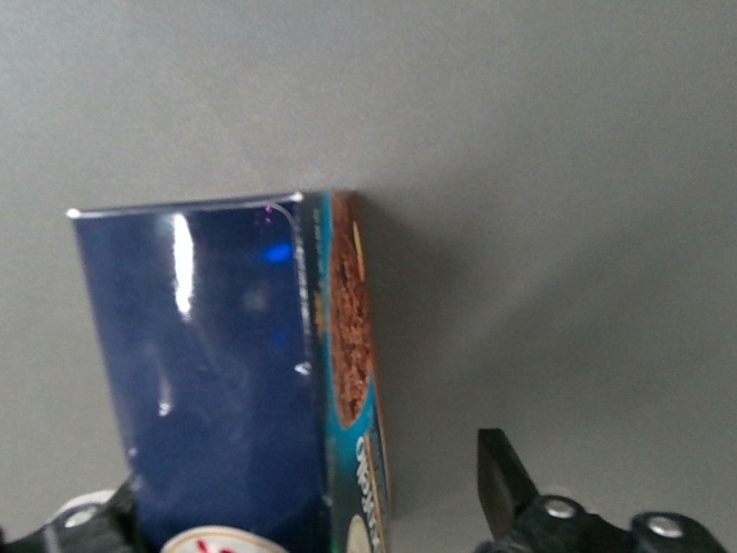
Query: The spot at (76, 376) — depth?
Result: about 23.3 centimetres
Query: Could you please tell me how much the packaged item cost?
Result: Sorry, I can't tell its price.
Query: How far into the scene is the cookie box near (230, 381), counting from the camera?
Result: about 9.7 centimetres
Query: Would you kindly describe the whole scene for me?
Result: A glossy dark blue box stands out against a plain grey surface, with a brown, cookie-like picture and teal trim on its right side. Black gripper jaws with silver screws are visible at the bottom left and bottom right. A soft shadow falls to the right of the box.
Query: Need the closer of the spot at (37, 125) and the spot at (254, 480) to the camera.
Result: the spot at (254, 480)
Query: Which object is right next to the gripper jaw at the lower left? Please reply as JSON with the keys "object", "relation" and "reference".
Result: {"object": "dark blue box", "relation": "next to", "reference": "left gripper jaw"}
